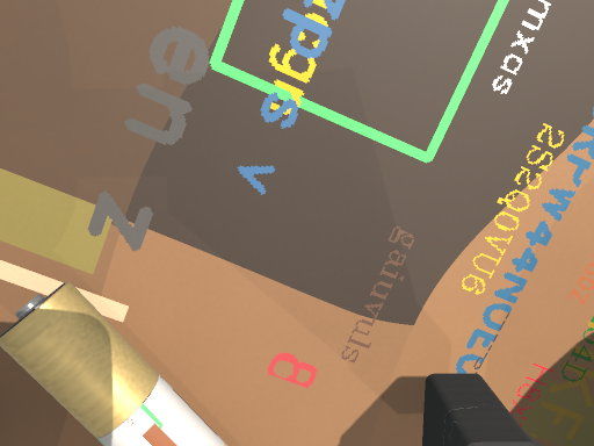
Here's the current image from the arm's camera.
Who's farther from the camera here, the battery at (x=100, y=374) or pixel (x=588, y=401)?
Pixel (x=588, y=401)
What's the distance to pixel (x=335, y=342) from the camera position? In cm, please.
Approx. 9.7 cm
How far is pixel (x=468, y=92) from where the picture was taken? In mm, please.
Approx. 87 mm
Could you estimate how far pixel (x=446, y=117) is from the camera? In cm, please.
Approx. 8.8 cm
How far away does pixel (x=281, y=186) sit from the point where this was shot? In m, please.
Approx. 0.089 m
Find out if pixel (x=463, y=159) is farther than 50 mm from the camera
Yes
